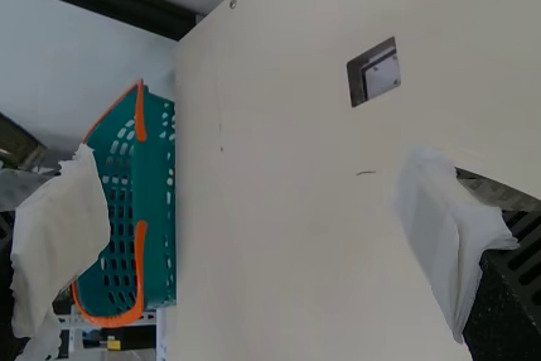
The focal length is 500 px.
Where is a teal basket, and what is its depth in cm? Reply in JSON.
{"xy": [135, 168], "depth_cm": 72.8}
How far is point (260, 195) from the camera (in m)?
0.602
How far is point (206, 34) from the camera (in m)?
0.741
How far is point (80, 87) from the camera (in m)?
1.048
